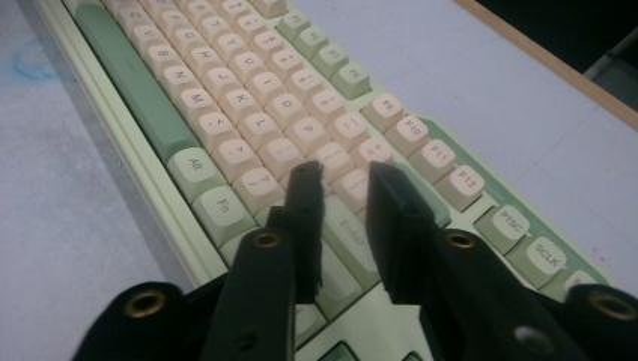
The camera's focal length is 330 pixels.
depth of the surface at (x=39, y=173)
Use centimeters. 15.0 centimeters
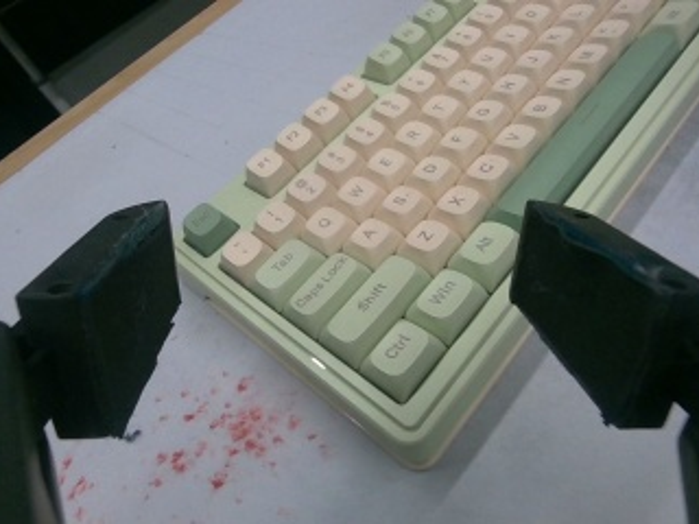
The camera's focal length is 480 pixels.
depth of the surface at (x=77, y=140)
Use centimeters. 36.4 centimeters
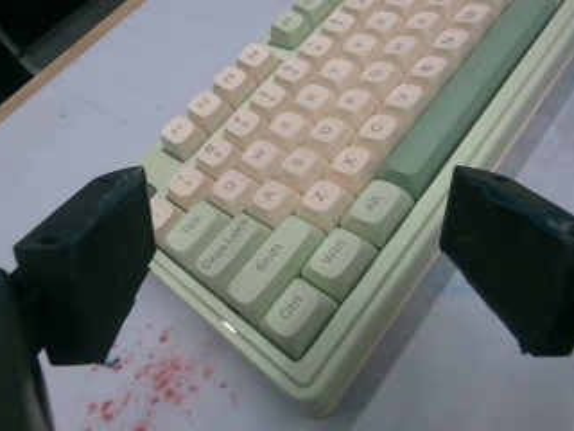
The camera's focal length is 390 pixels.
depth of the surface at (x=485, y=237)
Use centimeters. 8.8 centimeters
